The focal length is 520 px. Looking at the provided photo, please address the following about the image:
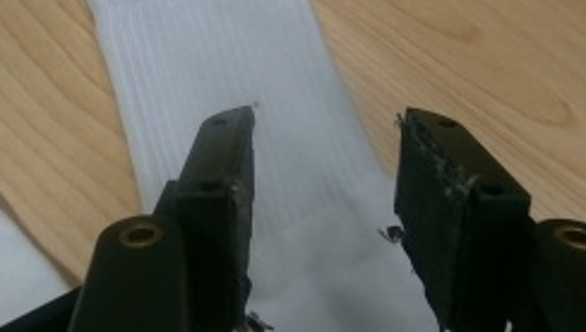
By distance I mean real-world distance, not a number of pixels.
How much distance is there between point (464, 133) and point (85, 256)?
0.11 meters

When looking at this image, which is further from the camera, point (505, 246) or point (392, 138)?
point (392, 138)

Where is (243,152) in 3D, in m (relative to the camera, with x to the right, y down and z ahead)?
(-0.009, -0.002, 0.090)

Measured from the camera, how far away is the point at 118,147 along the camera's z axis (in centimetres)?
15.7

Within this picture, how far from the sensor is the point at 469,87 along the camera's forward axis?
0.579 feet

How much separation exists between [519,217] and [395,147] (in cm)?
9.1

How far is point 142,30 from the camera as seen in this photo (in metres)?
0.17

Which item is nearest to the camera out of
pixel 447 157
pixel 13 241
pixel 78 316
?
pixel 78 316

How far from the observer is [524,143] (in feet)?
0.57

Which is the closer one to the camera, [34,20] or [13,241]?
[13,241]

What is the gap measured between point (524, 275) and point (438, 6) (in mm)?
134

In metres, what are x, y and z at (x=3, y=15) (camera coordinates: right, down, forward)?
(-0.096, -0.050, 0.165)

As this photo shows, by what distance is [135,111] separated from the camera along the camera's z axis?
0.16 meters

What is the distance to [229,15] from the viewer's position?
0.17 m

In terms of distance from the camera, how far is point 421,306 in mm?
154

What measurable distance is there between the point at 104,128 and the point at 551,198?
0.14 m

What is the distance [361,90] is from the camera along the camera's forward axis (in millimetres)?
172

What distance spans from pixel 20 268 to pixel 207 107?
70 mm

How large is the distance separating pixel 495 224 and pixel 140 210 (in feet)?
0.35

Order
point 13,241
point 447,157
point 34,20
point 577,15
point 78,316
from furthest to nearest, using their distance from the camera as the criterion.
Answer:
point 577,15 → point 34,20 → point 13,241 → point 447,157 → point 78,316

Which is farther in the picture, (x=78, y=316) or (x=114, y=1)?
(x=114, y=1)

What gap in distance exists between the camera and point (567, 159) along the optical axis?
17.3cm

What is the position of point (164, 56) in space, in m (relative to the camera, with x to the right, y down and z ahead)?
(-0.042, -0.036, 0.167)
